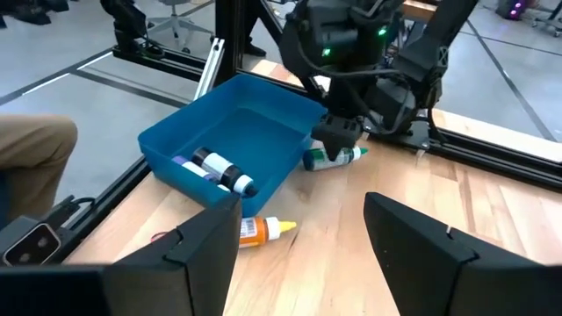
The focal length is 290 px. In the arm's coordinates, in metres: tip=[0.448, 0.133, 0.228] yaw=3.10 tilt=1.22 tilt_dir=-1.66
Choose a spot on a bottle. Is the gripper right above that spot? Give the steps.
Bottle: at (316, 161)
Going straight down, the gripper lands: below the picture
Offset right in the picture ≈ 0.074 m
Offset up in the picture ≈ 0.265 m
Picture right, in the arm's axes = (cos(yaw), sin(yaw)) = (cos(3.10), sin(3.10)) = (-0.999, 0.042)
Picture up, in the arm's axes = (-sin(yaw), cos(yaw)) = (-0.042, -0.999)
Move = offset right * picture right + offset up * picture up = 0.074 * (-0.999, 0.042) + 0.265 * (-0.042, -0.999) = (-0.085, -0.262) m
Goal = tip + move = (0.448, 0.133) + (-0.085, -0.262) = (0.363, -0.129) m
Length of the move = sqrt((-0.085)^2 + (-0.262)^2) = 0.275 m
Lined up (within 0.02 m)? 0.275 >= 0.02, so no
